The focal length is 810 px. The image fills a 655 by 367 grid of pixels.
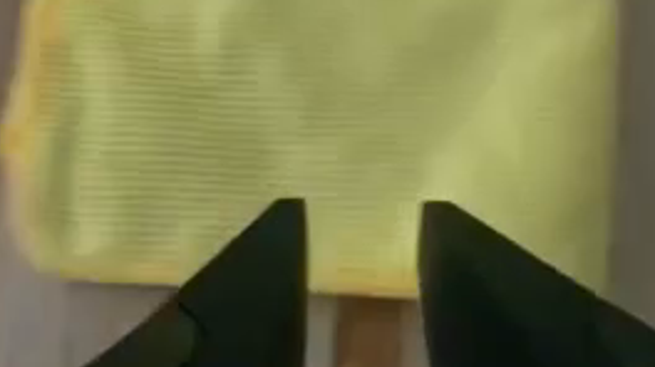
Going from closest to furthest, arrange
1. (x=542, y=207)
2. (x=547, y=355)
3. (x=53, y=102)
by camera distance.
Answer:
(x=547, y=355), (x=542, y=207), (x=53, y=102)

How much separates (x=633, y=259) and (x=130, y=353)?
136 millimetres

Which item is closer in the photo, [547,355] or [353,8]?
[547,355]

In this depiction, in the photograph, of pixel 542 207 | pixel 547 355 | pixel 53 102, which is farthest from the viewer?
pixel 53 102

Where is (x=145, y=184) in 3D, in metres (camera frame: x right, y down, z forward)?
(-0.045, 0.000, 0.197)

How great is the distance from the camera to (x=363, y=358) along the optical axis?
18.2cm

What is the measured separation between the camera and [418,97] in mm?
188

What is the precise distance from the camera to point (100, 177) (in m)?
0.199

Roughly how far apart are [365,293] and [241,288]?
0.357ft

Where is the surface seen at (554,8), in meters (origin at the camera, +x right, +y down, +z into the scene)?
(0.053, -0.041, 0.185)

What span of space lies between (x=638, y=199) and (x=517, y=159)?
0.027 metres

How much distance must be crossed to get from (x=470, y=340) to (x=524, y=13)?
12.3 centimetres

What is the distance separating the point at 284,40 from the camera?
196 millimetres

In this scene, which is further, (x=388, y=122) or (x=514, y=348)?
(x=388, y=122)

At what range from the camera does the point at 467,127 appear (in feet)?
0.607

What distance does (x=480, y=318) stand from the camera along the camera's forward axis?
78 mm

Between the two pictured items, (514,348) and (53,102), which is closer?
(514,348)

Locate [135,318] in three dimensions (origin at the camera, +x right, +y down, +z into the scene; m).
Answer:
(-0.046, 0.032, 0.193)

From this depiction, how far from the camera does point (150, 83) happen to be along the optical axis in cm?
20.1

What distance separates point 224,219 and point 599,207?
0.278 ft

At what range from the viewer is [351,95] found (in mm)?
191

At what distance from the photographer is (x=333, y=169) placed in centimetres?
18.9

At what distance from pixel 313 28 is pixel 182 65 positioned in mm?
35
